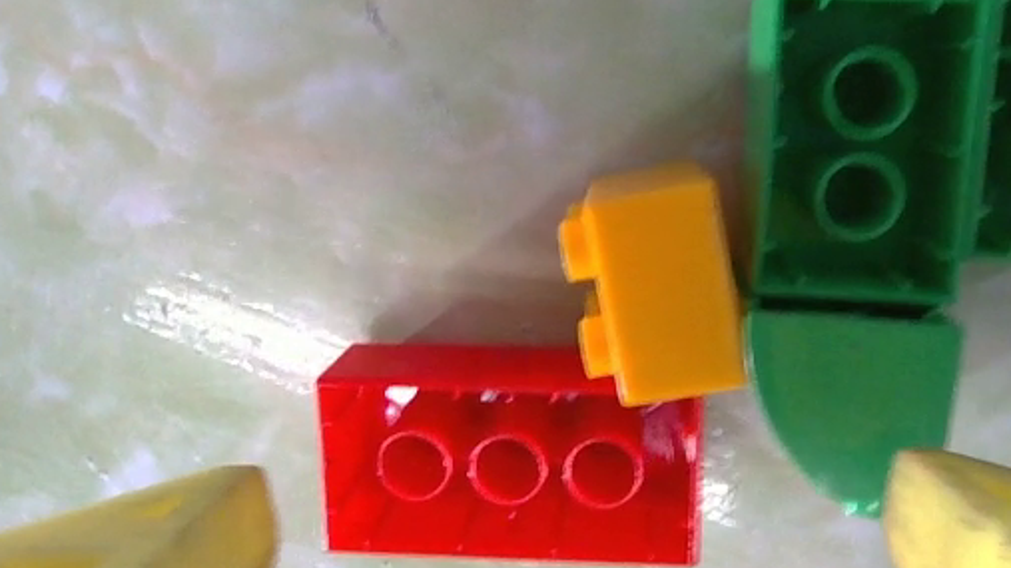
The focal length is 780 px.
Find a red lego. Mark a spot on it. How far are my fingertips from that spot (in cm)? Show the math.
Where the fingertips would meet: pixel (580, 496), depth ≈ 9.3 cm
Red lego: pixel (511, 459), depth ≈ 13.2 cm
Forward = object depth - fingertip depth = 13.2 - 9.3 = 3.9 cm
Right of the fingertips ≈ -1.1 cm
Down from the fingertips ≈ 0.9 cm
Straight-line distance = sqrt(forward^2 + right^2 + down^2) = sqrt(3.9^2 + (-1.1)^2 + 0.9^2) = 4.2 cm
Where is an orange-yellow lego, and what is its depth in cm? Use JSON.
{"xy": [663, 284], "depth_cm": 11.3}
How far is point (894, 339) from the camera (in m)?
0.112
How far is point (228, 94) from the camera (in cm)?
14.6
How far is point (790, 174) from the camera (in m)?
0.122
